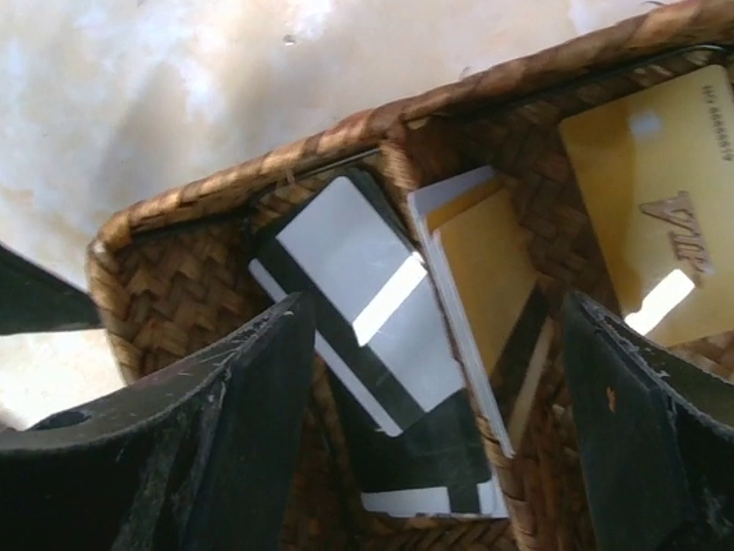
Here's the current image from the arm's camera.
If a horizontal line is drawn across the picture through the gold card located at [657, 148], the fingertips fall below it.
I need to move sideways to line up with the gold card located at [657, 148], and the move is 7.0 centimetres to the right.
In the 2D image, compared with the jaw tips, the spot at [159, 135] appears higher.
